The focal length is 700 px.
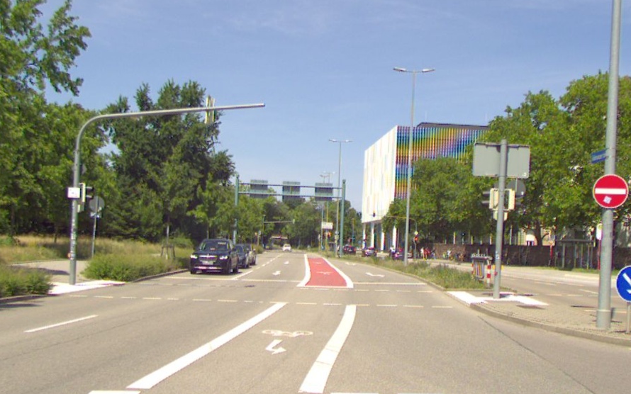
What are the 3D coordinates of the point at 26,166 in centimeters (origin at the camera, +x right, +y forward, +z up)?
(-1461, 3508, 150)

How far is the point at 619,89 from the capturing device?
6680 cm

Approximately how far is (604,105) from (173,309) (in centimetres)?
5769

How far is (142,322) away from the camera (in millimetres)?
12804

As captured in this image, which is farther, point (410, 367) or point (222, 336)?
point (222, 336)

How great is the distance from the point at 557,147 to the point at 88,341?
62042mm

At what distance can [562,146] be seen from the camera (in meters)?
65.6

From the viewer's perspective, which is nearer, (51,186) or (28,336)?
(28,336)

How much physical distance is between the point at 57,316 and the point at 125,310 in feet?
6.08

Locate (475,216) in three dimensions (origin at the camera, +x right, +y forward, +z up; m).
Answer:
(18.11, 81.09, -2.19)

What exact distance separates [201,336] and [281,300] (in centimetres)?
736

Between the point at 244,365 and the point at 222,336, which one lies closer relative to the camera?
the point at 244,365

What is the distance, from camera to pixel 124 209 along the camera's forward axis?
67877mm

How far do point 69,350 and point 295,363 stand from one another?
3170mm

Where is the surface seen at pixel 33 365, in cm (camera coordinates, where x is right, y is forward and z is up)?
(-335, 810, -193)

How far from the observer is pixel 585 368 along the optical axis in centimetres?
875

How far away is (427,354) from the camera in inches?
385

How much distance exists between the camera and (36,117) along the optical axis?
35602 mm

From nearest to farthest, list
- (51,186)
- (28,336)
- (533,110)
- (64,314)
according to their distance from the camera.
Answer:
(28,336), (64,314), (51,186), (533,110)

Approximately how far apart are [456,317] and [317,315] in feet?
9.80

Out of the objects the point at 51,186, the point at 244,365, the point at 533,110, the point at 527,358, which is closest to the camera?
the point at 244,365

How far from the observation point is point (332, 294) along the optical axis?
21.2 metres

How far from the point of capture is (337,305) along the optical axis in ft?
57.4
